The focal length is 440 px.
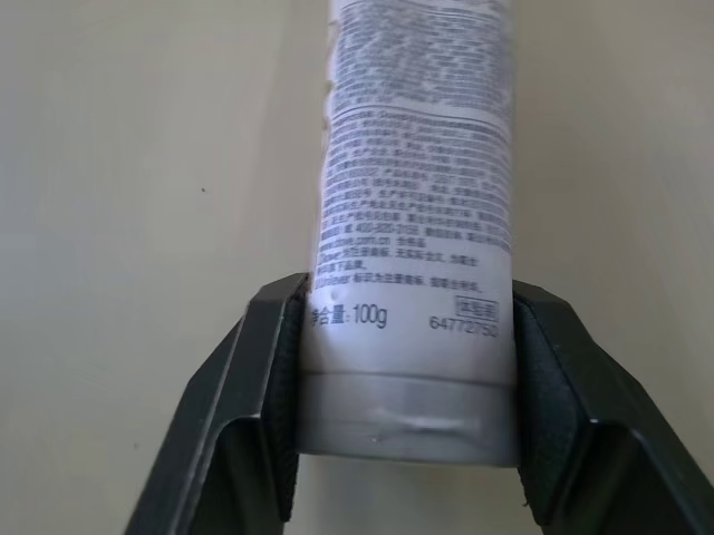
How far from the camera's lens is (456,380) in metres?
0.069

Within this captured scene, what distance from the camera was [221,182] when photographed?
0.398ft

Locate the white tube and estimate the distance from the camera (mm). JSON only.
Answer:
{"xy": [414, 202], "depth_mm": 79}

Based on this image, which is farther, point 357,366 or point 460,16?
point 460,16

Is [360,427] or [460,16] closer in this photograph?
[360,427]

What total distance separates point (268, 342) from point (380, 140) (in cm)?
4.4

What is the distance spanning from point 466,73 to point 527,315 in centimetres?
5.2

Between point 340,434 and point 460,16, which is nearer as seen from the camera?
point 340,434

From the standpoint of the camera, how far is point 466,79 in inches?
3.59

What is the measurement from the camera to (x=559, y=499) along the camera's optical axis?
6.4cm

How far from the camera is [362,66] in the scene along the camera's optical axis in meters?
0.092

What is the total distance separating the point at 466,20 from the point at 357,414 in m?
0.086

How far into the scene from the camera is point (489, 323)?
73mm

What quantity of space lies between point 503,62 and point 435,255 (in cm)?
5.3

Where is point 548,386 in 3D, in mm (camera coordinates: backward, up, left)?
(-65, -18, -29)

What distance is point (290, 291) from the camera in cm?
8.0

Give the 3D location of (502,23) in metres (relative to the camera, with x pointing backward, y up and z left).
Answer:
(-0.101, 0.055, -0.034)

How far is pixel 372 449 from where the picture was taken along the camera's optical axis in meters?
0.066
